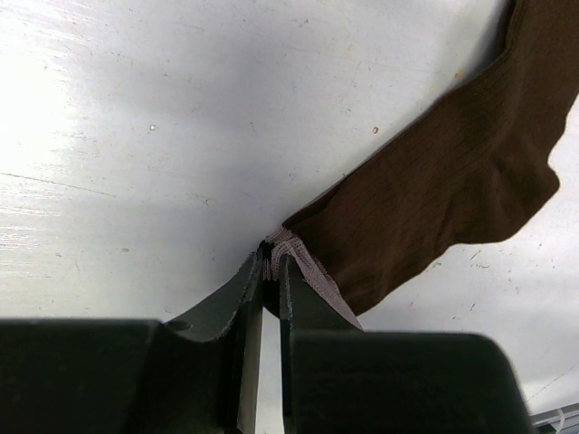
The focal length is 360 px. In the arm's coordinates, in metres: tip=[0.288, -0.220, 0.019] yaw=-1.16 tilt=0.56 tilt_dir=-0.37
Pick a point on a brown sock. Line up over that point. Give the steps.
Brown sock: pixel (465, 176)
Going straight down, the gripper lands at: (271, 257)
Offset right in the image ≈ 0.101 m
Offset up in the image ≈ 0.024 m
Image right, in the arm's axes = (cos(yaw), sin(yaw)) = (cos(-1.16), sin(-1.16)) = (0.399, -0.917)
Image up, in the arm's axes = (-sin(yaw), cos(yaw)) = (0.917, 0.399)
Move = offset right * image right + offset up * image up = 0.101 * (0.399, -0.917) + 0.024 * (0.917, 0.399) = (0.062, -0.083) m
Target = tip + move = (0.288, -0.220) + (0.062, -0.083) = (0.350, -0.303) m
Length of the move = sqrt(0.062^2 + (-0.083)^2) = 0.104 m
Lined up to begin with (within 0.02 m)? 0.104 >= 0.02, so no
